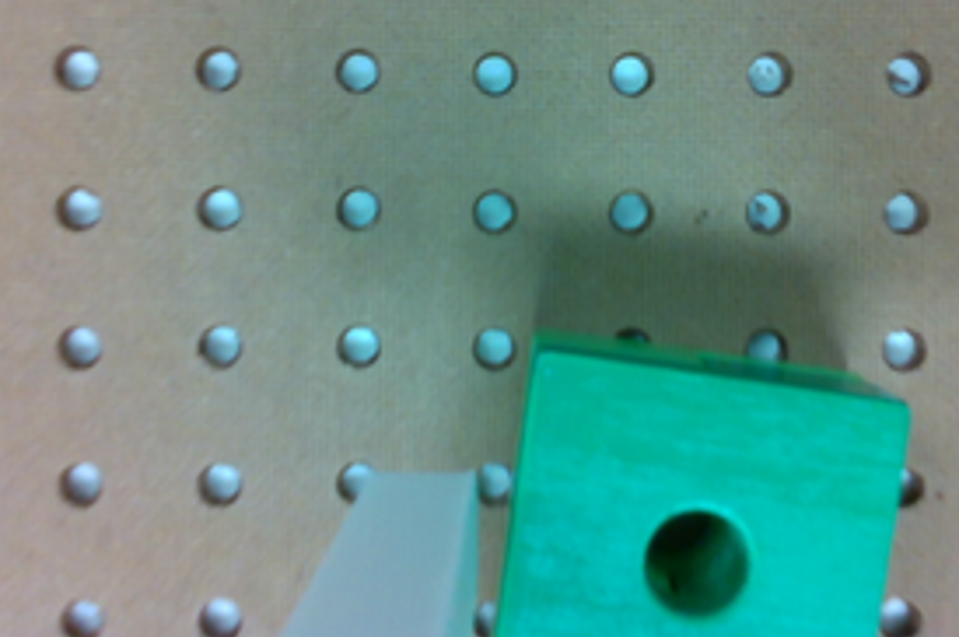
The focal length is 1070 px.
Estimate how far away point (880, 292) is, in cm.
19.9
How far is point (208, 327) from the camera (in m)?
0.198
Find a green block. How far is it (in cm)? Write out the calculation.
Position in the image: (705, 502)
Endpoints: (515, 489), (889, 540)
Apparent size = √((889 - 515)² + (540 - 489)²) = 377 px
True size ≈ 5.9 cm
Depth = focal length × true size / apparent size = 1070 × 5.9 / 377 = 16.7 cm
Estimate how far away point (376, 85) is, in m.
0.196
